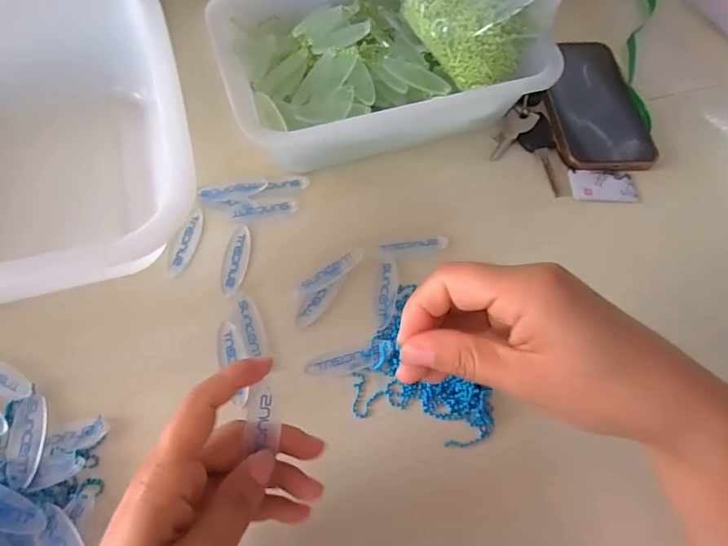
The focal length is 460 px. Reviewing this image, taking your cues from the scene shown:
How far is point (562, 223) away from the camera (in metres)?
0.363

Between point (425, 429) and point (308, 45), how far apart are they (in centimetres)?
30.6

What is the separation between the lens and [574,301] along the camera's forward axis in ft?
0.603

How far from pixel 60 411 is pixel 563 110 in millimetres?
639

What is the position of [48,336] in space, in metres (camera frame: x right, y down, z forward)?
(-0.208, 0.042, 0.284)

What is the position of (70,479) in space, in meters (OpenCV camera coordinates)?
(-0.167, 0.118, 0.246)

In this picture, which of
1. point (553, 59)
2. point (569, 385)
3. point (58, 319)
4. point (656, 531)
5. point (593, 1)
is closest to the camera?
point (569, 385)

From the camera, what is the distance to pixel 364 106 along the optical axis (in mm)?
351

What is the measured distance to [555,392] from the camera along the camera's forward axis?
0.607ft

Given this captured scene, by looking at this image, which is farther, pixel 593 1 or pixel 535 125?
pixel 593 1

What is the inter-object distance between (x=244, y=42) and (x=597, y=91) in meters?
0.438

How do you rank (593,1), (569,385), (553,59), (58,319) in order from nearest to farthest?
1. (569,385)
2. (58,319)
3. (553,59)
4. (593,1)

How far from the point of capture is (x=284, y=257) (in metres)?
0.331

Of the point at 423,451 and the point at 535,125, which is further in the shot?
the point at 535,125

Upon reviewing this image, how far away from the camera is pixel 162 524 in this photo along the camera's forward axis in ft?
0.570

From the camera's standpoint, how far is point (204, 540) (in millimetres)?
179

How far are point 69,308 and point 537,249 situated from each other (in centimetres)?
33.1

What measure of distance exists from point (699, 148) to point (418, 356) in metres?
0.319

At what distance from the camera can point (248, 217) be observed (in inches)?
13.31

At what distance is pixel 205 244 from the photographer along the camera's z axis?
0.327 m

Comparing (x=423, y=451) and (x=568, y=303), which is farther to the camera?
(x=423, y=451)

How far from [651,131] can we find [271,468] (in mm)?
396

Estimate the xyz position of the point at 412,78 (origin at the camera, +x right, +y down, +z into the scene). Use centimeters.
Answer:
(3.8, -15.8, 37.3)
